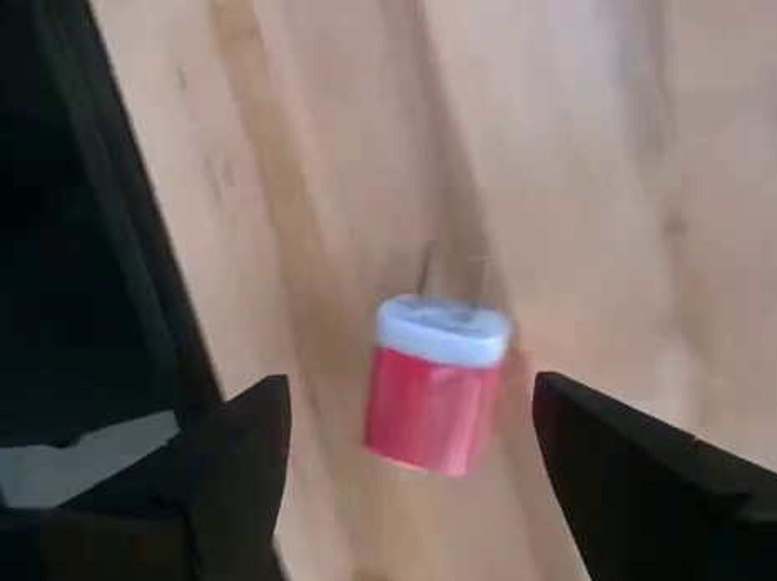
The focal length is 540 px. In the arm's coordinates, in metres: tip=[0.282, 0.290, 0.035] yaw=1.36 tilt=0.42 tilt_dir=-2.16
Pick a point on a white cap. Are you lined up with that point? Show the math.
White cap: at (441, 331)
Spot straight below the gripper: (436, 377)
Gap right in the image: about 0.000 m
Gap up in the image: about 0.010 m
Image right, in the arm's axes = (cos(yaw), sin(yaw)) = (cos(1.36), sin(1.36)) = (0.209, 0.978)
Image up, in the arm's axes = (-sin(yaw), cos(yaw)) = (-0.978, 0.209)
Move = gap right * image right + gap up * image up = 0.000 * (0.209, 0.978) + 0.010 * (-0.978, 0.209) = (-0.010, 0.002) m
New position = tip + move = (0.282, 0.290) + (-0.010, 0.002) = (0.272, 0.292) m
Length of the move = sqrt((-0.010)^2 + 0.002^2) = 0.010 m
Lined up (within 0.02 m)? 0.010 < 0.02, so yes
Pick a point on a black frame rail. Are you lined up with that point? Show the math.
Black frame rail: at (112, 217)
Spot straight below the gripper: (436, 377)
Gap right in the image: about -0.115 m
Gap up in the image: about 0.031 m
Image right, in the arm's axes = (cos(yaw), sin(yaw)) = (cos(1.36), sin(1.36)) = (0.209, 0.978)
Image up, in the arm's axes = (-sin(yaw), cos(yaw)) = (-0.978, 0.209)
Move = gap right * image right + gap up * image up = -0.115 * (0.209, 0.978) + 0.031 * (-0.978, 0.209) = (-0.054, -0.106) m
New position = tip + move = (0.282, 0.290) + (-0.054, -0.106) = (0.228, 0.184) m
Length of the move = sqrt((-0.054)^2 + (-0.106)^2) = 0.119 m
Lined up (within 0.02 m)? 0.119 >= 0.02, so no
